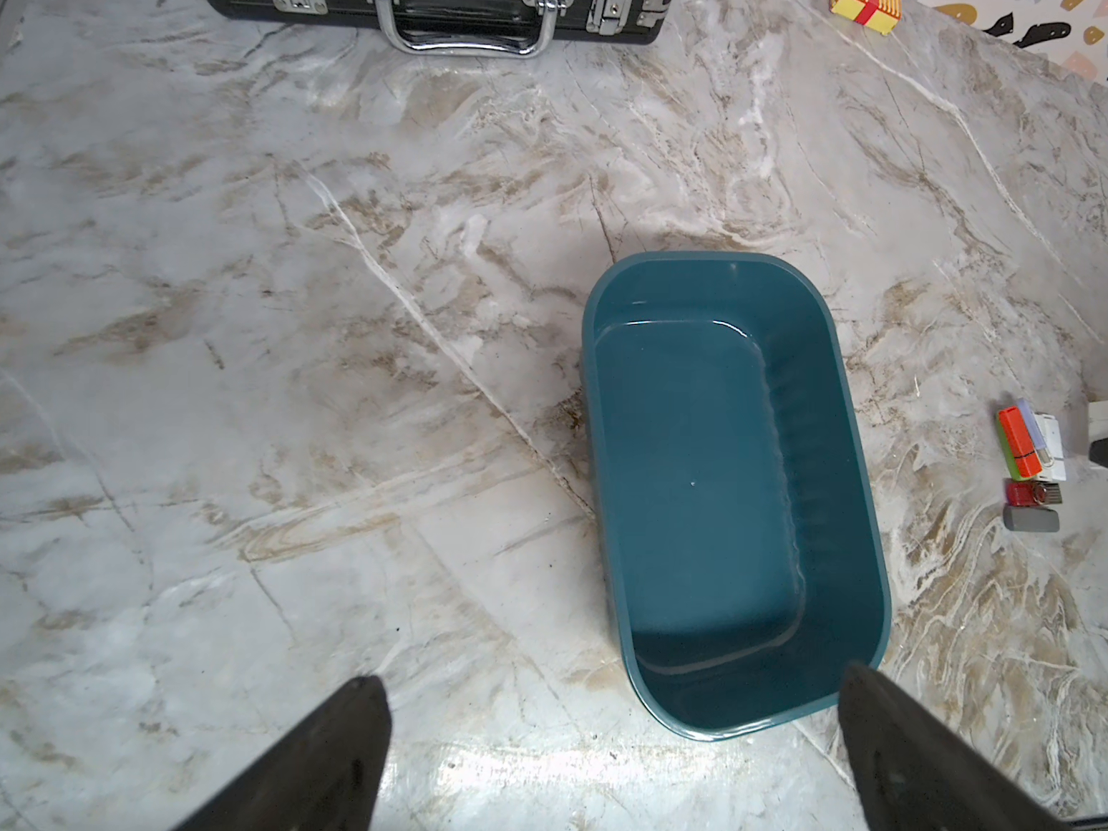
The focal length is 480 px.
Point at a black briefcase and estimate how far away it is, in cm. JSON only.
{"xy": [434, 15], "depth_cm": 31.0}
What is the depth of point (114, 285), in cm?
25.2
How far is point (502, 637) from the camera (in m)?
0.27
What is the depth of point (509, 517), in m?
0.29
